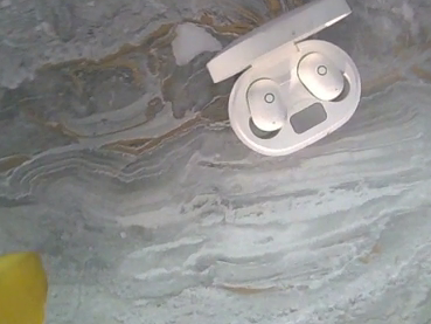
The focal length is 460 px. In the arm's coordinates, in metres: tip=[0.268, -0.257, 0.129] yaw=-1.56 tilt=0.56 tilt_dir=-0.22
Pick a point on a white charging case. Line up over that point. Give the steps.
White charging case: at (293, 114)
Where the gripper would land: (208, 205)
Gap right in the picture ≈ 0.034 m
Gap up in the picture ≈ 0.040 m
Picture right, in the arm's axes = (cos(yaw), sin(yaw)) = (cos(-1.56), sin(-1.56)) = (0.011, -1.000)
Picture up, in the arm's axes = (-sin(yaw), cos(yaw)) = (1.000, 0.011)
Move = gap right × picture right + gap up × picture up = 0.034 × (0.011, -1.000) + 0.040 × (1.000, 0.011) = (0.040, -0.034) m
Goal = tip + move = (0.268, -0.257) + (0.040, -0.034) = (0.308, -0.291) m
Length of the move = √(0.040² + (-0.034)²) = 0.052 m
Lined up before moving (within 0.02 m)? 0.052 ≥ 0.02, so no
